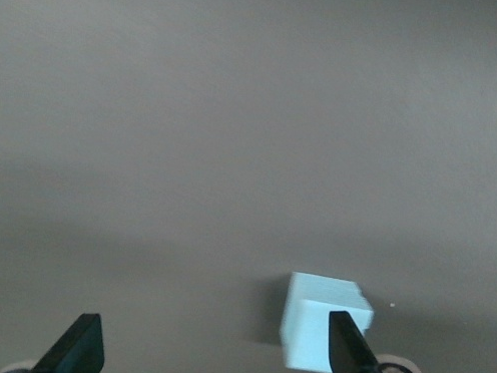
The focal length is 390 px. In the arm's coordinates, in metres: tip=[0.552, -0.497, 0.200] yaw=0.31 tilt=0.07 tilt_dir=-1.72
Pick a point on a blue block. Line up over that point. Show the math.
Blue block: pixel (315, 296)
Going straight down, the gripper lands at: (237, 225)
Offset right in the picture: about 0.066 m
Offset up in the picture: about -0.050 m
Picture right, in the arm's axes = (cos(yaw), sin(yaw)) = (cos(0.31), sin(0.31)) = (0.952, 0.305)
Picture up, in the arm's axes = (-sin(yaw), cos(yaw)) = (-0.305, 0.952)
Move = offset right * picture right + offset up * picture up = 0.066 * (0.952, 0.305) + (-0.050) * (-0.305, 0.952) = (0.078, -0.027) m
New position = tip + move = (0.552, -0.497) + (0.078, -0.027) = (0.630, -0.524) m
Distance to move = sqrt(0.078^2 + (-0.027)^2) = 0.083 m
Already lined up (within 0.02 m)? 0.083 >= 0.02, so no
